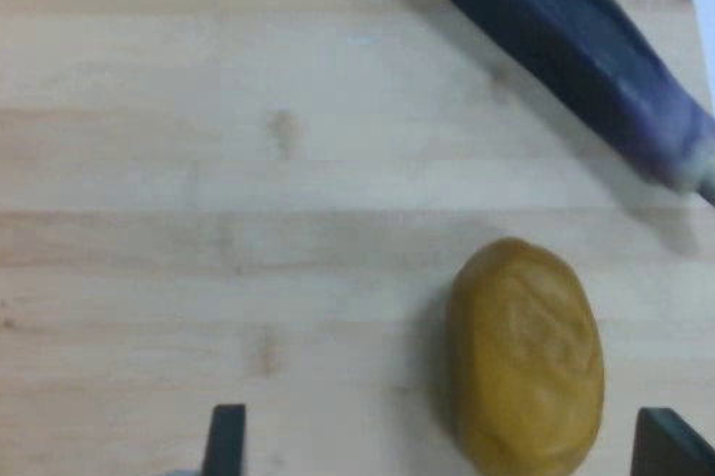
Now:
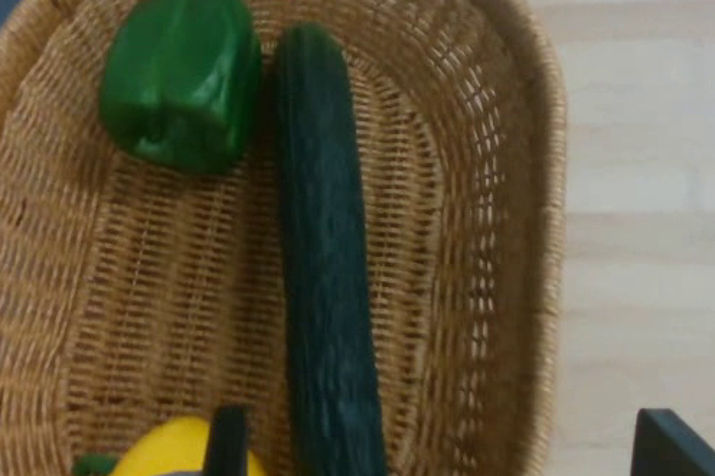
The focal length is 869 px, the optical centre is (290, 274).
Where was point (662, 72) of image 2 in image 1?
[175, 52]
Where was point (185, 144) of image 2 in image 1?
out of view
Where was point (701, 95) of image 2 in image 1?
[213, 80]
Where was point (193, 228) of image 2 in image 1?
out of view
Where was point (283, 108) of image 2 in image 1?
out of view
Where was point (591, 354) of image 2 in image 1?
[45, 379]
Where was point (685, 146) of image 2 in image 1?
[187, 137]
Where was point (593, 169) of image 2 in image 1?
[82, 161]
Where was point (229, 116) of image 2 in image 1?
out of view
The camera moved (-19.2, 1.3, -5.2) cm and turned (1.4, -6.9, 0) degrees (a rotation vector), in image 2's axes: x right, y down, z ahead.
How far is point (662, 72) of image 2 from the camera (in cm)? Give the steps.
Match in image 1: (175, 52)
Lens distortion: small
Without the rotation = (175, 52) rotated by (-1.4, 6.9, 0) degrees = (281, 76)
Disparity in x = 281 - 662 = -381 px
Pixels from centre = 281 - 290 = -9 px
Depth = (focal length * move right - pixels from centre * move ahead) / disparity = (869 * (-19.2) - (-9) * (-5.2)) / (-381) = (-16684.8 - 46.8) / (-381) = -16731.6 / (-381) = 43.9 cm
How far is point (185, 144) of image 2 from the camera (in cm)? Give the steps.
Match in image 1: out of view, so can't triangulate
Estimated depth ≈ 41.2 cm
